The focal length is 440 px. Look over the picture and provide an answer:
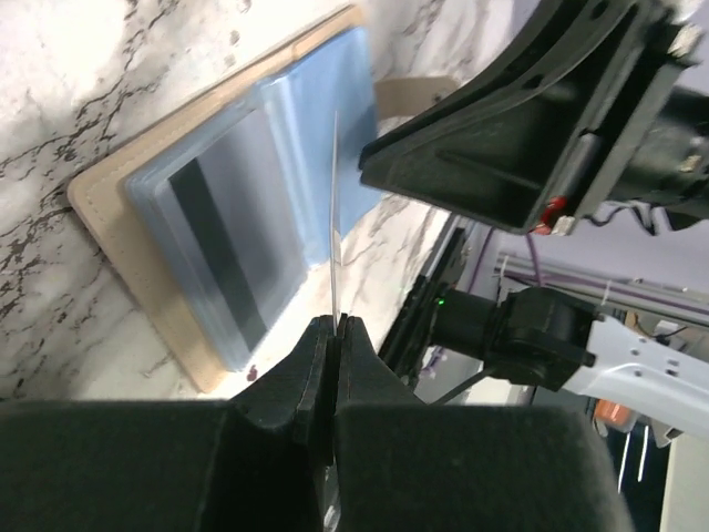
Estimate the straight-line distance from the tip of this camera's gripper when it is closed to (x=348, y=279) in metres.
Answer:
0.129

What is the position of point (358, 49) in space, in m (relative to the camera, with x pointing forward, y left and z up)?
(0.204, 0.000, 0.105)

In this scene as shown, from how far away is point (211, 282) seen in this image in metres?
0.150

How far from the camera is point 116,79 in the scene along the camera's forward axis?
117 mm

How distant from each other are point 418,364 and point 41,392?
0.349m

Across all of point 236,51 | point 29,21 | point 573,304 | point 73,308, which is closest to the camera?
point 29,21

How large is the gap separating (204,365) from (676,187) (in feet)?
0.751

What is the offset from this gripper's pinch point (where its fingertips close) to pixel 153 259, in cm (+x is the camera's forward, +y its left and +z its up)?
(-0.8, 6.0, 2.3)

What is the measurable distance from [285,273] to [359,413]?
0.164 m

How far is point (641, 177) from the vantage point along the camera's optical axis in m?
0.199

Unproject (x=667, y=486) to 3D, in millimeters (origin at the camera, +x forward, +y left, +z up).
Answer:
(2147, -1546, -1072)

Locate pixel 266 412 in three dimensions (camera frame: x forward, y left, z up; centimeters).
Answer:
(6.9, 1.5, -2.2)

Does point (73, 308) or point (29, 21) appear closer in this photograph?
point (29, 21)

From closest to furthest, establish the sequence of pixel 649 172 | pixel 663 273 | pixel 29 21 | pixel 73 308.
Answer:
pixel 29 21
pixel 73 308
pixel 649 172
pixel 663 273

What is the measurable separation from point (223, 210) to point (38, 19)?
67 mm

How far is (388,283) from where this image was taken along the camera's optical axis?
1.123 ft

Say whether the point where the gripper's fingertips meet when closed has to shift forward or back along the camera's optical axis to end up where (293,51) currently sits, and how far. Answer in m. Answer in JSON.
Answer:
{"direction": "forward", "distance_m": 0.025}

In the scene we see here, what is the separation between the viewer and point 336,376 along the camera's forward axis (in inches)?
3.70

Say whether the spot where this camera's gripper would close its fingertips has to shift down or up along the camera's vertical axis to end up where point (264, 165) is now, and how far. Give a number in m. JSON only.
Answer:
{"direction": "up", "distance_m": 0.059}

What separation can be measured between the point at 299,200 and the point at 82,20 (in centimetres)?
10.0

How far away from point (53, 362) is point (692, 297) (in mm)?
824

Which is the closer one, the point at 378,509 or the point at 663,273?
the point at 378,509

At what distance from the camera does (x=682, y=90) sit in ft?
0.632

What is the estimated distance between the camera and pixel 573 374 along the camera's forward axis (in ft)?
1.215

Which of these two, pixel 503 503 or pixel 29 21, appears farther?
pixel 29 21

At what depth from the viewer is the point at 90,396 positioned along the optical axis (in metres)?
0.135

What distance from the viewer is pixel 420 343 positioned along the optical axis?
434mm
